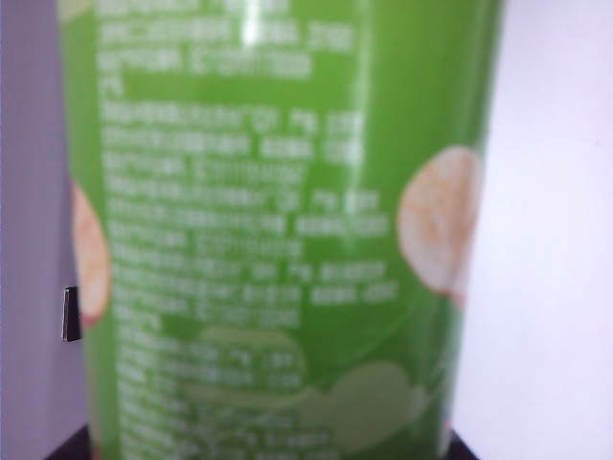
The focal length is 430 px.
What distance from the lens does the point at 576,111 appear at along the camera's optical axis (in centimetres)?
25.1

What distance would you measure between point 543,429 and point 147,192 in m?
0.27

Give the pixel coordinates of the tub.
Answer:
[279,231]

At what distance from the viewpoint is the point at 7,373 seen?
586mm

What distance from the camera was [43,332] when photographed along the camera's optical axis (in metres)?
0.64

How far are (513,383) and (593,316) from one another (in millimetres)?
57

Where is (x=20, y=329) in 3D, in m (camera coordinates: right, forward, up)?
(-0.408, 0.606, -0.136)

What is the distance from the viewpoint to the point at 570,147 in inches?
9.87

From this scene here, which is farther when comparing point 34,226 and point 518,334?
point 34,226

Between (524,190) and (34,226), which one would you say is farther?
(34,226)

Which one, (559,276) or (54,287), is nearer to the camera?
(559,276)

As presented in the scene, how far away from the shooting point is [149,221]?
57 mm

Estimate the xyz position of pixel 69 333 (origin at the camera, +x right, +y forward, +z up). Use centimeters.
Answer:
(-38.3, 68.3, -16.1)

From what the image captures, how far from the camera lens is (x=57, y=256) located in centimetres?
66.4

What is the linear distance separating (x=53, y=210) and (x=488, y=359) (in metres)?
0.64

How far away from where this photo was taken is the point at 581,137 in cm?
24.9

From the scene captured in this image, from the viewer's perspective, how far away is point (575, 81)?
25.2 centimetres

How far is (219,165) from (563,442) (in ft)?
0.89
